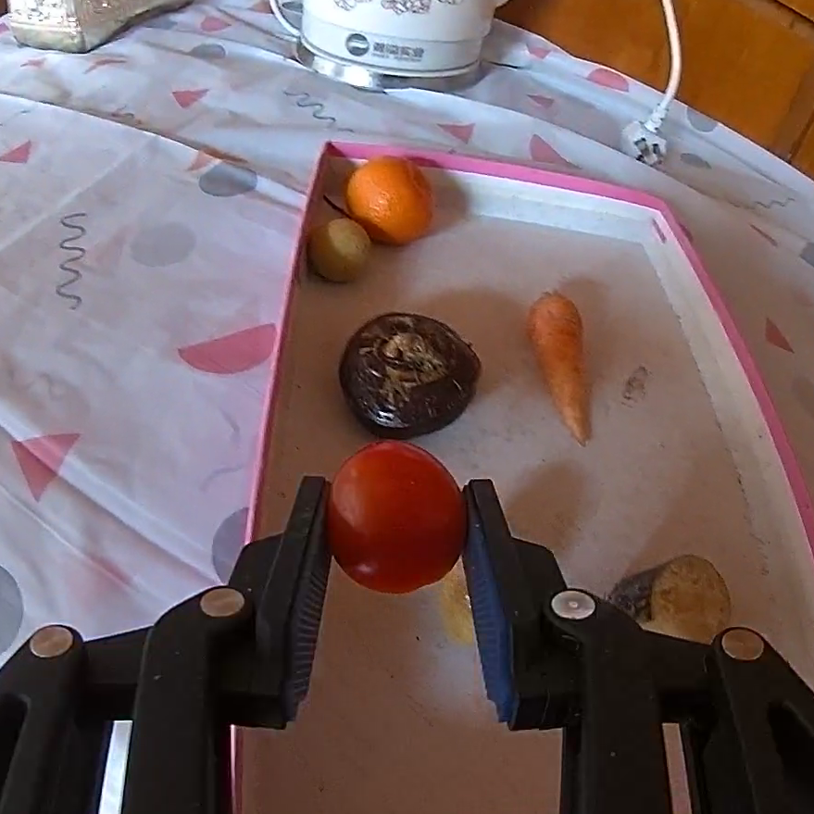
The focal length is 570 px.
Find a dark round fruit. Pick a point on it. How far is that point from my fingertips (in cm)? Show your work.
Where the fingertips would meet: at (391, 493), depth ≈ 13.1 cm
Dark round fruit: at (406, 370), depth ≈ 17.9 cm
Forward = object depth - fingertip depth = 17.9 - 13.1 = 4.8 cm
Right of the fingertips ≈ 0.4 cm
Down from the fingertips ≈ -2.7 cm
Distance = sqrt(forward^2 + right^2 + down^2) = sqrt(4.8^2 + 0.4^2 + (-2.7)^2) = 5.5 cm
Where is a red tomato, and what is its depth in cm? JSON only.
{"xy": [395, 508], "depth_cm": 10.2}
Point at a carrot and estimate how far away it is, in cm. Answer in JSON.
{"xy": [555, 324], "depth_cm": 21.3}
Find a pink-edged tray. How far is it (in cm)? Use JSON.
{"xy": [395, 793], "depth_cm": 11.4}
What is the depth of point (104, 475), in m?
0.162
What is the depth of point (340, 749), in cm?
12.1
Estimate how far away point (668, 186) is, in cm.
32.9
